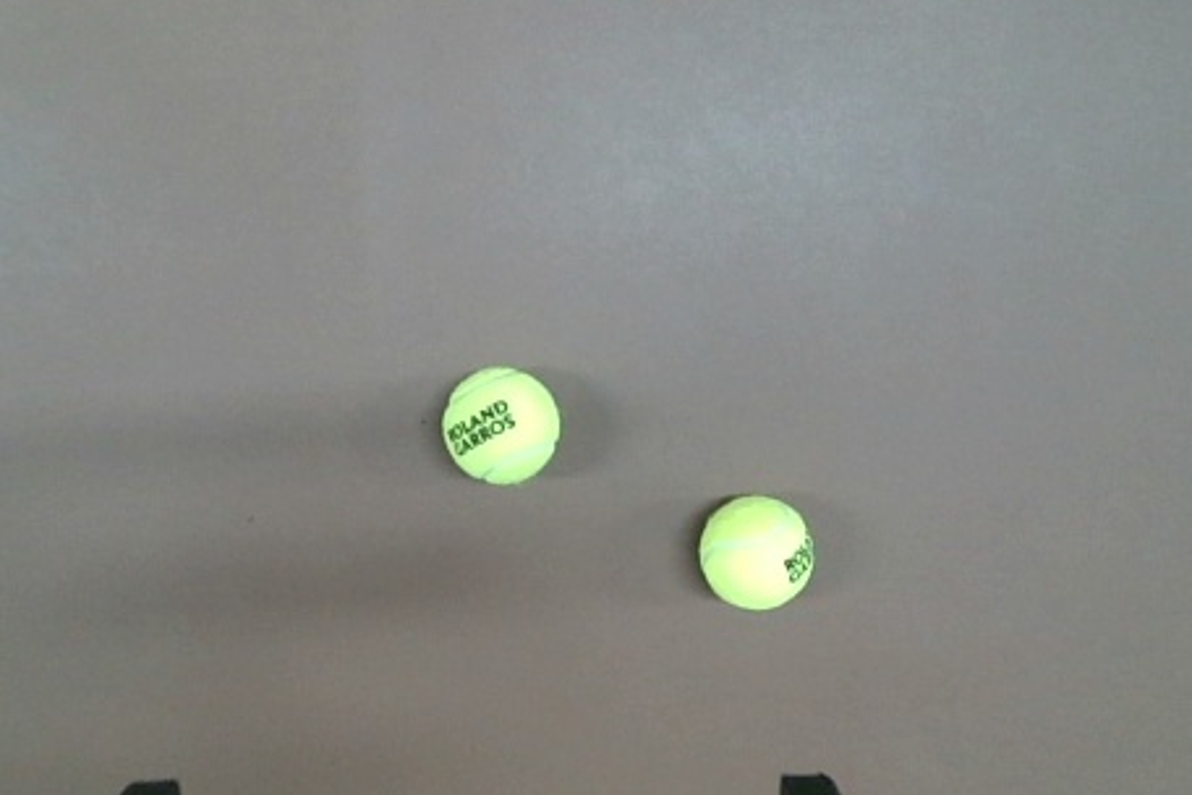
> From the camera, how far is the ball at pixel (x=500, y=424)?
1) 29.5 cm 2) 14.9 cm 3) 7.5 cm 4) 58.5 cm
4) 58.5 cm
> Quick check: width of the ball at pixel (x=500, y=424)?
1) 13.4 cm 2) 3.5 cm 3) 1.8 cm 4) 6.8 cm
4) 6.8 cm
